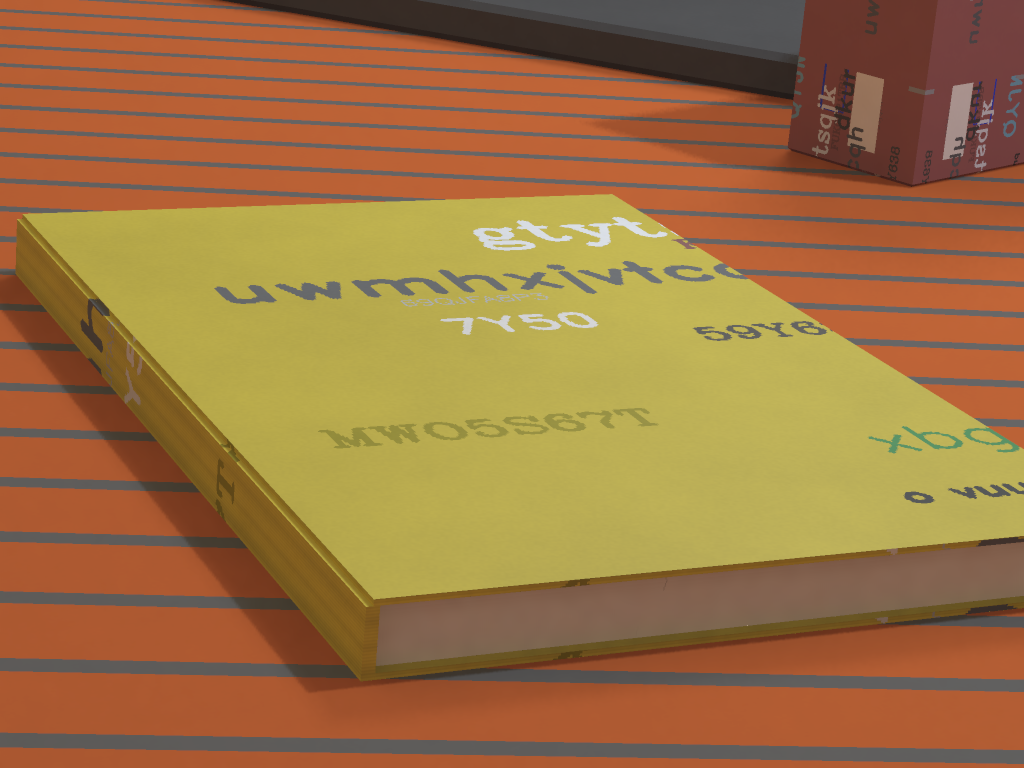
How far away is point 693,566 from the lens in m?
0.379

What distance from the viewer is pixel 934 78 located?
0.635 m

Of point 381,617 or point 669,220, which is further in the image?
point 669,220

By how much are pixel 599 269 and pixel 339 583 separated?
0.520 feet

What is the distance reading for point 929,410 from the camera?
452 mm

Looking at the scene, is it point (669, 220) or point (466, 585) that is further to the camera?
point (669, 220)

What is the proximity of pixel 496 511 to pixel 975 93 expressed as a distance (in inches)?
11.55

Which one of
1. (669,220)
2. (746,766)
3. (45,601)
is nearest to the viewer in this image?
(746,766)

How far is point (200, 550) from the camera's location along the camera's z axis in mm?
400

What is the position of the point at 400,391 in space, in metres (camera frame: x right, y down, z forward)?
(-0.018, 0.001, 0.438)

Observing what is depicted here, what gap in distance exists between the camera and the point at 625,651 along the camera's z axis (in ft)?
1.242

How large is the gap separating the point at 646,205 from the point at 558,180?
0.025 meters

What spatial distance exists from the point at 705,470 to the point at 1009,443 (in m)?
0.056

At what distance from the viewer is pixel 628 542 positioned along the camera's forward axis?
0.385 m

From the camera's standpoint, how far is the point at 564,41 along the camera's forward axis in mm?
739

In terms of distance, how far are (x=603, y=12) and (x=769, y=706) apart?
409 millimetres

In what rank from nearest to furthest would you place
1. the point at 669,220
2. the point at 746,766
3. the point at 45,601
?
the point at 746,766, the point at 45,601, the point at 669,220

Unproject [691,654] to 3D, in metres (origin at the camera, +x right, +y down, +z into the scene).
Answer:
(0.025, 0.038, 0.380)

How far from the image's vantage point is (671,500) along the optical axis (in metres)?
0.402

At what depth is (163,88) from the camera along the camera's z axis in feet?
2.202

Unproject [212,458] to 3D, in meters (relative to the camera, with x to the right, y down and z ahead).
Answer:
(-0.046, 0.011, 0.415)

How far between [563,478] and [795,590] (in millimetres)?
40
